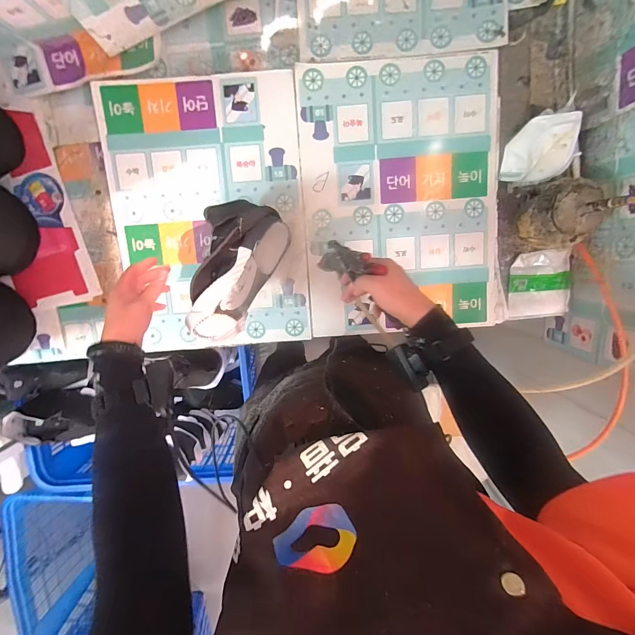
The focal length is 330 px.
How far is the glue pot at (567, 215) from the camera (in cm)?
57.2
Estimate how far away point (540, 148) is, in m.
0.596
